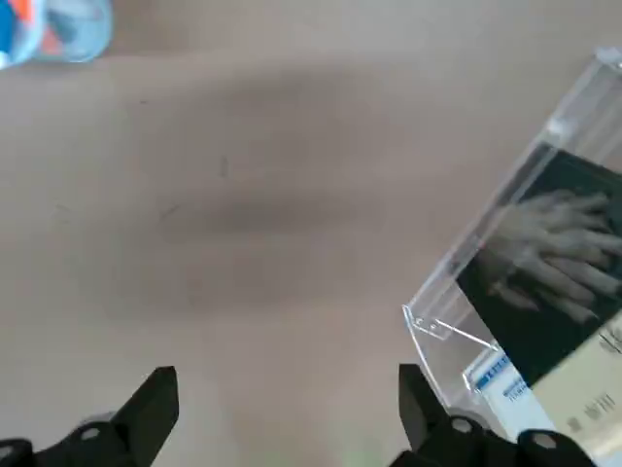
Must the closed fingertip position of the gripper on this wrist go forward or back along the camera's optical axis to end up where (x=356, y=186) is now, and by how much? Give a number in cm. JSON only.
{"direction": "forward", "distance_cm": 23.5}

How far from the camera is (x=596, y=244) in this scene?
0.931 ft

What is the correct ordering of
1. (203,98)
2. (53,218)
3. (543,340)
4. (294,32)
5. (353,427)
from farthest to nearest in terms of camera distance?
(353,427), (53,218), (203,98), (294,32), (543,340)

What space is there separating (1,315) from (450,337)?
58.0 cm

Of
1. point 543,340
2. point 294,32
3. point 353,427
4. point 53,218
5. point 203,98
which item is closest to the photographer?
point 543,340

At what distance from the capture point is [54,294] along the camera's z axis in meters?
0.471

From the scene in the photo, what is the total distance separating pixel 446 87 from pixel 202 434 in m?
0.576

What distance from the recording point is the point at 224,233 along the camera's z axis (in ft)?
1.385

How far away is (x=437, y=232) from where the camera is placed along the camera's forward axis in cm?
40.8

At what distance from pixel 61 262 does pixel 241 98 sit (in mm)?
299

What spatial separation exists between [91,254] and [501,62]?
0.478 metres

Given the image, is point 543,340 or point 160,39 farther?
point 160,39

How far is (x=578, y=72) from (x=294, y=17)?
25.8cm

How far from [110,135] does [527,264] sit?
0.421 metres

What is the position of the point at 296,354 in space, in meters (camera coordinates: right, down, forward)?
(-0.020, 0.156, 0.493)

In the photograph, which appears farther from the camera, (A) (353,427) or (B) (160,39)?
(A) (353,427)

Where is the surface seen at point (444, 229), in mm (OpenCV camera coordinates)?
(143, -7, 406)

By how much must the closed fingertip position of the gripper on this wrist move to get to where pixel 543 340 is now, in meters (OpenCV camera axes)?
(0.191, 0.028, 0.139)

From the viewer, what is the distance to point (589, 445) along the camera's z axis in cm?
24.1

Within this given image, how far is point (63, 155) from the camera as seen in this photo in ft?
1.290

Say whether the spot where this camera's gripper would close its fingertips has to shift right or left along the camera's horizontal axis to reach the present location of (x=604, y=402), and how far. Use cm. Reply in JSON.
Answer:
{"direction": "right", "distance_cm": 19.8}

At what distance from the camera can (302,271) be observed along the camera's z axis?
438 millimetres

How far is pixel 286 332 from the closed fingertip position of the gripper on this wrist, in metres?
0.330

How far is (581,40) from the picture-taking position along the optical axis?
1.063 feet

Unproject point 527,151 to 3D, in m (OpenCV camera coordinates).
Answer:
(0.211, -0.082, 0.367)

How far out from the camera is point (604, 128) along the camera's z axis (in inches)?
13.90

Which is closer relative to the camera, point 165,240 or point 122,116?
point 122,116
